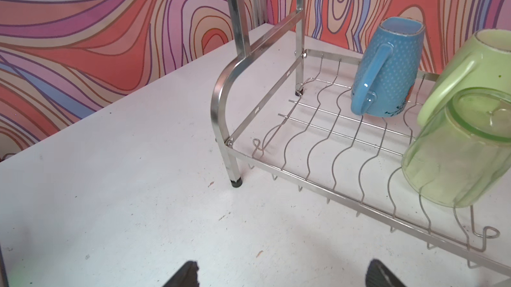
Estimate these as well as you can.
> If this photo were mirrored horizontally, which would appear on the right, the pale-green mug near (494, 61) or the blue mug near (386, 73)?
the blue mug
> If the robot finishes with the pale-green mug near (494, 61) and moves on to the blue mug near (386, 73), is its sideways motion in the image to the left or right?
left
